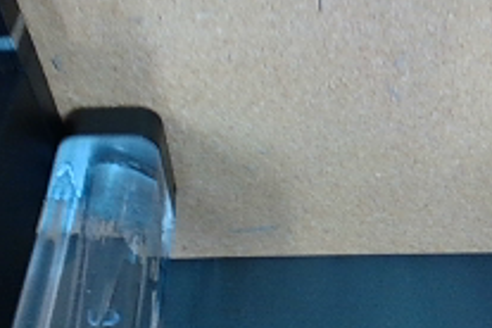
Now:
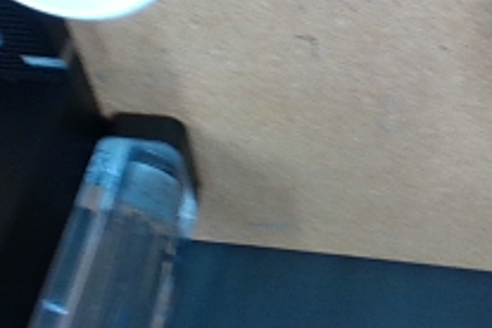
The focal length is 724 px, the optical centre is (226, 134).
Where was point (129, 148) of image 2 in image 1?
[96, 148]
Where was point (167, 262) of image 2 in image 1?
[158, 279]
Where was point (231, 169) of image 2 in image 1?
[213, 166]
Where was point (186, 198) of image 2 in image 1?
[167, 203]
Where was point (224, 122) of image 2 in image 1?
[207, 106]
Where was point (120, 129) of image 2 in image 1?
[83, 127]
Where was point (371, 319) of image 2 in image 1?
[382, 322]
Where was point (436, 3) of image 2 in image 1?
out of view
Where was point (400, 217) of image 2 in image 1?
[406, 201]
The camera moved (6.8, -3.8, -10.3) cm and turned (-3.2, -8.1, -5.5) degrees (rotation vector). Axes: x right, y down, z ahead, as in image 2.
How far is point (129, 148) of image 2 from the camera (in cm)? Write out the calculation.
Same point in image 1: (96, 148)
Lens distortion: small
Corrected for the turn = (96, 148) rotated by (3.2, 8.1, 5.5) degrees = (201, 100)
Disparity in x = 201 - 129 = 72 px
Pixels from centre = 201 - 226 = -25 px
Depth = (focal length · move right - pixels from centre · move ahead) / disparity = (724 · 6.8 - (-25) · (-10.3)) / 72 = (4923.2 - 257.5) / 72 = 4665.7 / 72 = 64.8 cm
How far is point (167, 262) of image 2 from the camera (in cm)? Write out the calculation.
Same point in image 1: (158, 279)
Lens distortion: small
Corrected for the turn = (158, 279) rotated by (3.2, 8.1, 5.5) degrees = (249, 235)
Disparity in x = 249 - 167 = 82 px
Pixels from centre = 249 - 226 = 23 px
Depth = (focal length · move right - pixels from centre · move ahead) / disparity = (724 · 6.8 - 23 · (-10.3)) / 82 = (4923.2 - (-236.9)) / 82 = 5160.1 / 82 = 62.9 cm
